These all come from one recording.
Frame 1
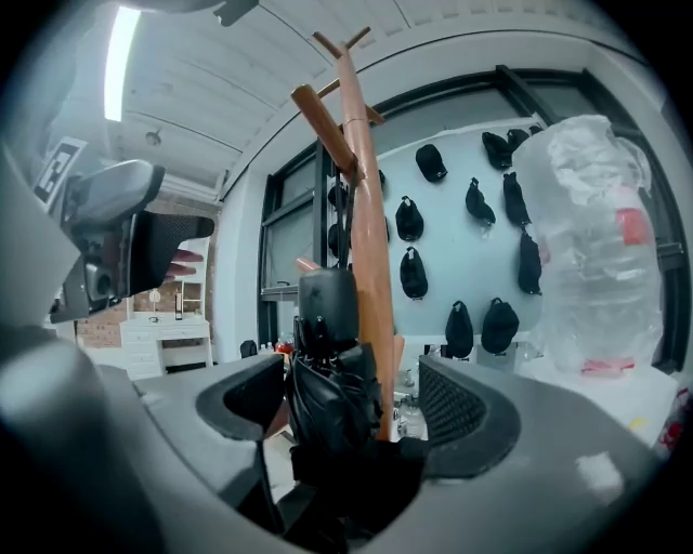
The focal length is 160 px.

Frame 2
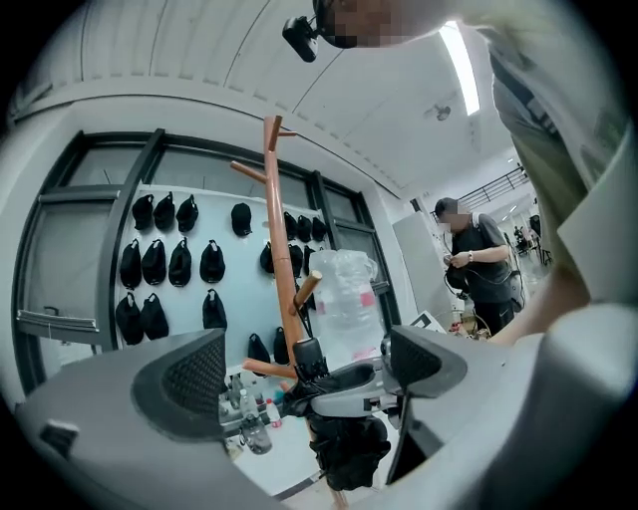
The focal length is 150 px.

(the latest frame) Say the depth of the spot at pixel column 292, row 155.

1.44m

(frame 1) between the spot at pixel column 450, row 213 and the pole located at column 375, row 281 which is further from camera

the spot at pixel column 450, row 213

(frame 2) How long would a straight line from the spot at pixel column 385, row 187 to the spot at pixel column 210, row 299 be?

2.89m

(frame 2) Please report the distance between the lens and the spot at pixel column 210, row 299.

0.74m

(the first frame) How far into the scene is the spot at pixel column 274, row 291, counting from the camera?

1.47m

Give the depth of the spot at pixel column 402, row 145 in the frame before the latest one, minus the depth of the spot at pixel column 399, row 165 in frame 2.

-1.20m

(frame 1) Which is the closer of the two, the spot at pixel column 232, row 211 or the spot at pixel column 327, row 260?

the spot at pixel column 327, row 260

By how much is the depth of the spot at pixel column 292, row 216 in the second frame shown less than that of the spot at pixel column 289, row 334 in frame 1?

0.31m

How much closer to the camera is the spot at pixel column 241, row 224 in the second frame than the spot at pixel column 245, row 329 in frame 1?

0.52m

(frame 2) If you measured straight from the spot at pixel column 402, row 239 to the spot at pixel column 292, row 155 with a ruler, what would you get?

1.68m

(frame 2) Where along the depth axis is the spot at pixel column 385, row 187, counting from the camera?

2.42m

